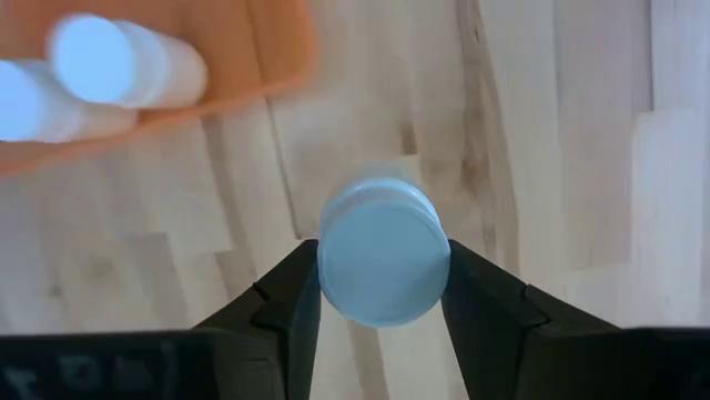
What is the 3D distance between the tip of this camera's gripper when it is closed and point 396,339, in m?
0.17

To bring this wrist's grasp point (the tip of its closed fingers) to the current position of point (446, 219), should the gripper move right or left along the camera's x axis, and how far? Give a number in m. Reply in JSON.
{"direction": "right", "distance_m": 0.052}

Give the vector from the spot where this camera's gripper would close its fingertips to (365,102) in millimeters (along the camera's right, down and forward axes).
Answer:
(-3, -79, 116)

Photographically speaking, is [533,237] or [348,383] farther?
[348,383]

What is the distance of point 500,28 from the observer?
214 mm

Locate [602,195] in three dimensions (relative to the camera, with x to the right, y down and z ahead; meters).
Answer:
(0.163, -0.003, 0.234)

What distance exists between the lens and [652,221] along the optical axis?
23.8 centimetres

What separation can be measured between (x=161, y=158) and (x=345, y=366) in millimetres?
194

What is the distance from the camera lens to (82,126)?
181 millimetres

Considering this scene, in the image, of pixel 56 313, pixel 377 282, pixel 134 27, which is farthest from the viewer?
pixel 56 313

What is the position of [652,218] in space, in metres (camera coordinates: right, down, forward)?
(0.199, 0.012, 0.237)

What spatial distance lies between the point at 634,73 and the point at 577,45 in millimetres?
40

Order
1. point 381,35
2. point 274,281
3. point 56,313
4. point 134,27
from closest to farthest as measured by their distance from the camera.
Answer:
point 274,281, point 134,27, point 381,35, point 56,313

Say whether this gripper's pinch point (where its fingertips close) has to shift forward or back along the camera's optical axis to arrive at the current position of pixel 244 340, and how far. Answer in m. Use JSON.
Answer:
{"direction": "back", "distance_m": 0.058}

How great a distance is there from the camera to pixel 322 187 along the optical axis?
237mm

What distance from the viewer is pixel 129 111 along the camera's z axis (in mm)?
214

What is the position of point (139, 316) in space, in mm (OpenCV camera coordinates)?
(-155, 85, 260)

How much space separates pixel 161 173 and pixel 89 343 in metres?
0.23

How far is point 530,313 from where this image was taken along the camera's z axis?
63mm

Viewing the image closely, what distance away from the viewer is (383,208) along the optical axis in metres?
0.10

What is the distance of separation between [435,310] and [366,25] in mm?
193

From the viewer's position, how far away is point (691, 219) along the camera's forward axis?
0.24 meters

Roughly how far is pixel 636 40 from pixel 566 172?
0.09 meters

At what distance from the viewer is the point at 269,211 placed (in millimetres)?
241

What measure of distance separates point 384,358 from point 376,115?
17.2cm

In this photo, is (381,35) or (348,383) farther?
(348,383)
